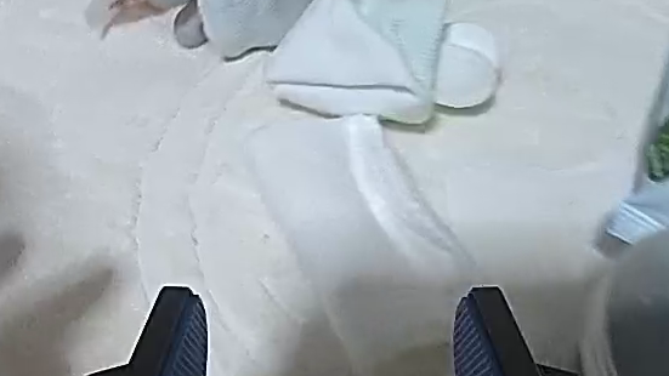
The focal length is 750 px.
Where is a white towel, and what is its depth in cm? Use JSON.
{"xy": [378, 49], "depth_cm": 25.0}
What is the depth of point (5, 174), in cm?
26.2
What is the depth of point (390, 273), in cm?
21.2
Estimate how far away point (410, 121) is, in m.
0.266
